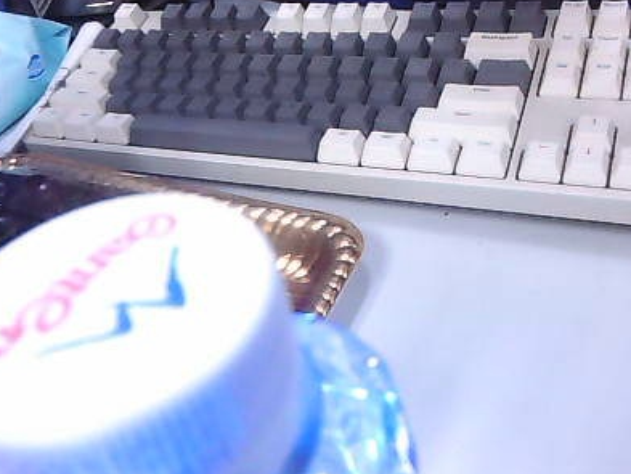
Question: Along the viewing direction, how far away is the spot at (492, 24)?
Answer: Maybe 15.9 in.

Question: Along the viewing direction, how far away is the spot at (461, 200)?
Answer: Maybe 13.8 in.

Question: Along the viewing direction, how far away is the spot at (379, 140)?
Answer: Maybe 14.4 in.

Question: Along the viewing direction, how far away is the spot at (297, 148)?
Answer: Maybe 14.8 in.

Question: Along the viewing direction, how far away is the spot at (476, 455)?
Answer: Maybe 10.7 in.

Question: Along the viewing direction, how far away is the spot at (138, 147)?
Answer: Maybe 16.7 in.

